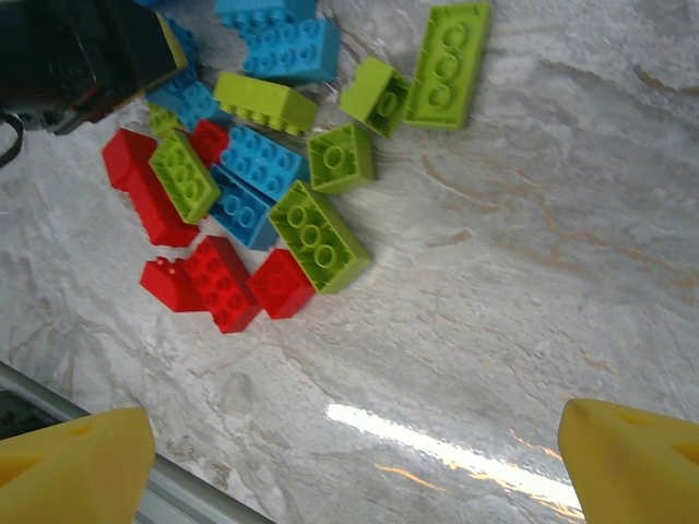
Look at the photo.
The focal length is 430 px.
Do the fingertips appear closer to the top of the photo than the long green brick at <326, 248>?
No.
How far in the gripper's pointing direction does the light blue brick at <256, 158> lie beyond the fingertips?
20.7 centimeters.
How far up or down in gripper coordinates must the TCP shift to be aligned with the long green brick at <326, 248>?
Down by 2.5 centimeters.
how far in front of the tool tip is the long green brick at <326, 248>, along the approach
15.5 centimeters.
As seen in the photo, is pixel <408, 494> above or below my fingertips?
Below.
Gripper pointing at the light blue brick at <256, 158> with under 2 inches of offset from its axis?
No.
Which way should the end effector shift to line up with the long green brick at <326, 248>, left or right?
Left.
